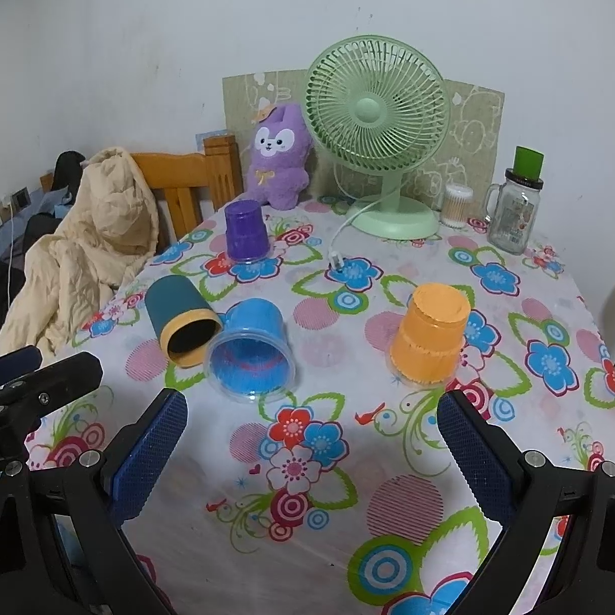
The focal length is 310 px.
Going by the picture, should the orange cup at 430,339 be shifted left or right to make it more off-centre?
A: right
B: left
A
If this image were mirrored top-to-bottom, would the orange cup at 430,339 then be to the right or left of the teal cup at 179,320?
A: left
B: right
B
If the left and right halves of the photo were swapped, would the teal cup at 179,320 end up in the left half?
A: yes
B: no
B
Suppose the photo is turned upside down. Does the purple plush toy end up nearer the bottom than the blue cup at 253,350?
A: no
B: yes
B
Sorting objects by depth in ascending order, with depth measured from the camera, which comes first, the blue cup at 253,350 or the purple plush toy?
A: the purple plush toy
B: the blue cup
B
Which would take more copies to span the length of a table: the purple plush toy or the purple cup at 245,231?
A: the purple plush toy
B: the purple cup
B
